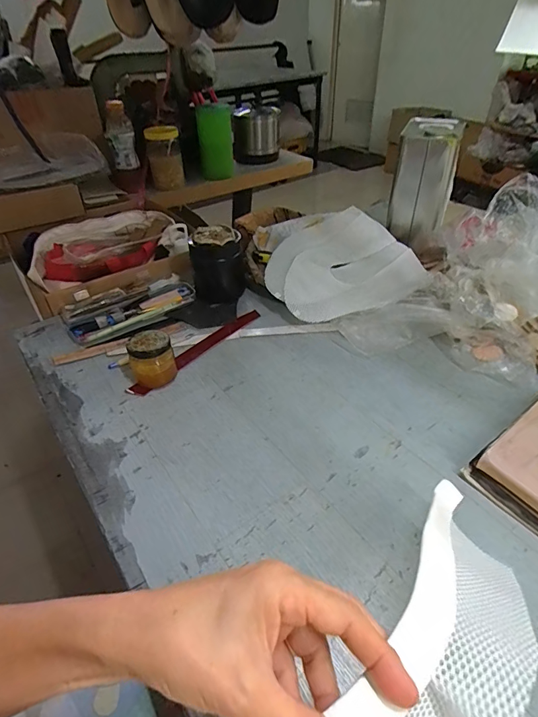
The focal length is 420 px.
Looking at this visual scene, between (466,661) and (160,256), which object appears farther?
(160,256)

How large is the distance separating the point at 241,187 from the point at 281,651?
1.268 m

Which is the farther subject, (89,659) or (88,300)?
(88,300)

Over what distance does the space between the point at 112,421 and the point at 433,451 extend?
0.411 metres

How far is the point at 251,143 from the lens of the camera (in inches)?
48.33

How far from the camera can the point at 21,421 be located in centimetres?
145.5

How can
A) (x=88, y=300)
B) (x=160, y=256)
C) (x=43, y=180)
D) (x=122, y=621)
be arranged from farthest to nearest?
1. (x=43, y=180)
2. (x=160, y=256)
3. (x=88, y=300)
4. (x=122, y=621)

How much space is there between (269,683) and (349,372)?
449 millimetres

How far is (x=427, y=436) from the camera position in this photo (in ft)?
1.715

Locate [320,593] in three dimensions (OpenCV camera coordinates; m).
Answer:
(0.028, 0.127, 0.224)

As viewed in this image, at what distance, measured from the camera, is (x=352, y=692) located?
220 millimetres

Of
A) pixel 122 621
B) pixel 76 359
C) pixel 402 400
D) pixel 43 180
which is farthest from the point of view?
pixel 43 180

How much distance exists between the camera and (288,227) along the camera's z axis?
0.824 m

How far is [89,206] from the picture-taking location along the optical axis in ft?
3.435

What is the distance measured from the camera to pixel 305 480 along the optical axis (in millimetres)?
477

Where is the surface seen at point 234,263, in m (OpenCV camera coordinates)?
(-0.061, -0.168, 0.730)

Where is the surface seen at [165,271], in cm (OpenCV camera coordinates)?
(-20.2, -17.1, 81.1)

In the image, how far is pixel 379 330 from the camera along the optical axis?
2.175 feet

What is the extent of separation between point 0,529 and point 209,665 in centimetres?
142.0

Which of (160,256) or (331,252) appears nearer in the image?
(331,252)

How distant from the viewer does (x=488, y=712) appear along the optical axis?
0.674 feet

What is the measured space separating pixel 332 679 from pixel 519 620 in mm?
122

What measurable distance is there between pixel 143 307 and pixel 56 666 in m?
0.569
